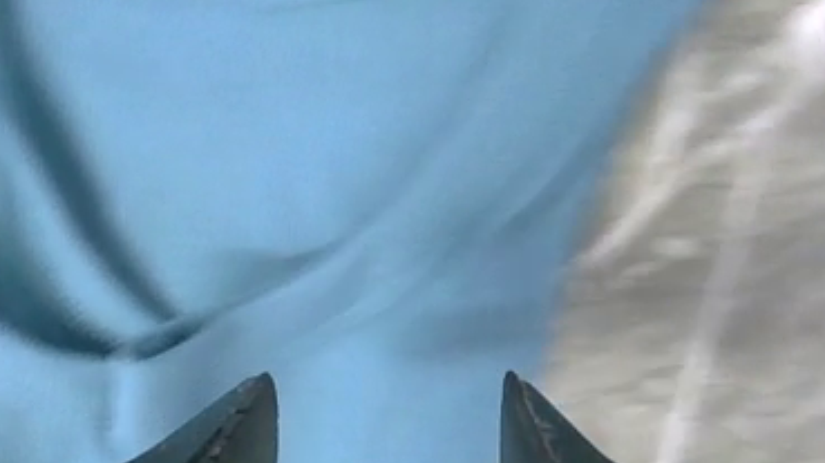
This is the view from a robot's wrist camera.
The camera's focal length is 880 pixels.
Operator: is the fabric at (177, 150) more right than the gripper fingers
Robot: nope
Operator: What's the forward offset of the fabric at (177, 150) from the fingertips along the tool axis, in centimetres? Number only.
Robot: 7.8
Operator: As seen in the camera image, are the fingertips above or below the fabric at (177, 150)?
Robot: below
